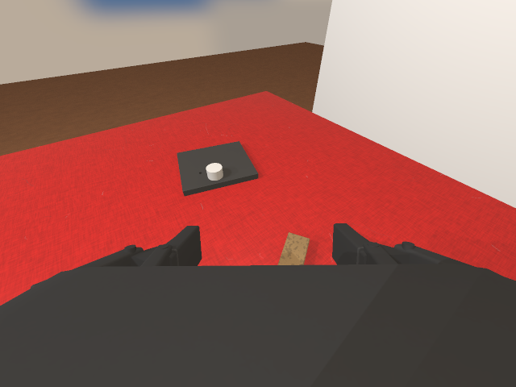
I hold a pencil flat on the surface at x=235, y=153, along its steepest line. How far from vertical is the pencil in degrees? 90°
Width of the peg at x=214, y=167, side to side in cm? 2.2 cm
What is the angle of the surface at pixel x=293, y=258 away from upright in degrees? 90°
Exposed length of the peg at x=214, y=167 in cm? 1.4 cm
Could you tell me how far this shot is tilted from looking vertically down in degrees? 46°
